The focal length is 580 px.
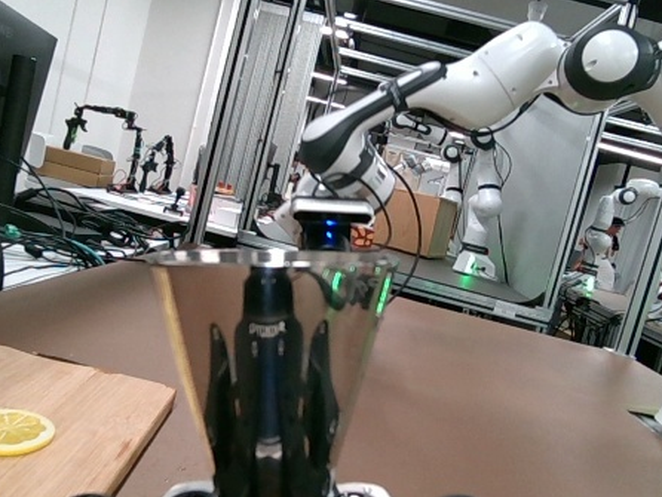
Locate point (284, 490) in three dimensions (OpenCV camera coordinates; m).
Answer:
(-0.008, 0.043, 0.102)

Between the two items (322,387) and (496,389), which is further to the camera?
(496,389)

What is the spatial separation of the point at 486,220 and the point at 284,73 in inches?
47.65

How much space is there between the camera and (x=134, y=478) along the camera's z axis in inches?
15.62

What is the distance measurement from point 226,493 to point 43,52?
1295 millimetres

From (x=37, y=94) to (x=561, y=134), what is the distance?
2021 mm

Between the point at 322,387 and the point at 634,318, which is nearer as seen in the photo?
the point at 322,387

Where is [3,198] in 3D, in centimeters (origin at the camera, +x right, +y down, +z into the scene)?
(-58.9, -9.1, 101.6)

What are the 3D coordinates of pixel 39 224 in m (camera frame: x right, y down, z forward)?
(-0.547, -0.045, 1.062)

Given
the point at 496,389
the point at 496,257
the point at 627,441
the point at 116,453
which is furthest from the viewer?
the point at 496,257

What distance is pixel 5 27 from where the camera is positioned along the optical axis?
1.006 metres

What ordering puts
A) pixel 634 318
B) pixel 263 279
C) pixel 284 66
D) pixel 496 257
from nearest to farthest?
1. pixel 263 279
2. pixel 634 318
3. pixel 284 66
4. pixel 496 257

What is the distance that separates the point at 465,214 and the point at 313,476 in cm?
289.0

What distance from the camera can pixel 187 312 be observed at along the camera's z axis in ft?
0.329

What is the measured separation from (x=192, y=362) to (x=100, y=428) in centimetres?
36.3

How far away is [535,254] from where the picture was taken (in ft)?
7.935

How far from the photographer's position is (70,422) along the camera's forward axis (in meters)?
0.414

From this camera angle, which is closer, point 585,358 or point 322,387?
point 322,387

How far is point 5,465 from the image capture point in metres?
0.343

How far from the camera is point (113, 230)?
127.9cm

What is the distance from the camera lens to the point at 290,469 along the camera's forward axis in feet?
0.335

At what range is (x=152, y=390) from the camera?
507 millimetres

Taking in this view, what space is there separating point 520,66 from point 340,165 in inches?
11.75
